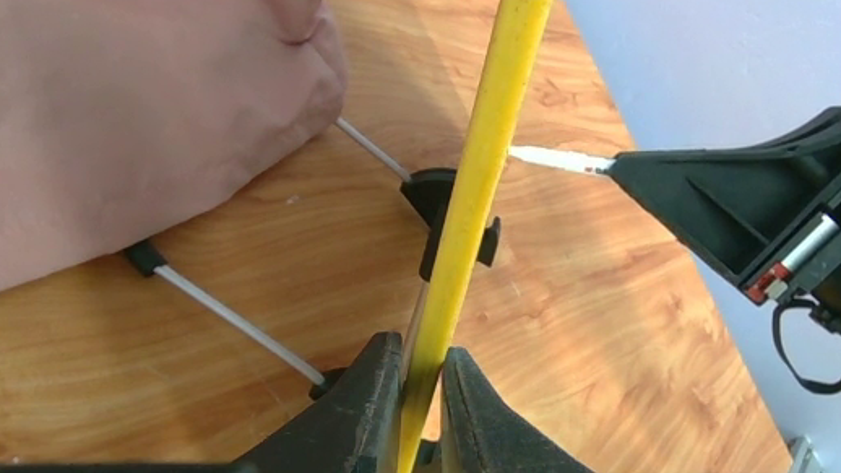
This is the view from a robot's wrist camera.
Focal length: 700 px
required lateral move for the white marker = Right.
the white marker depth from viewpoint = 0.344 metres.
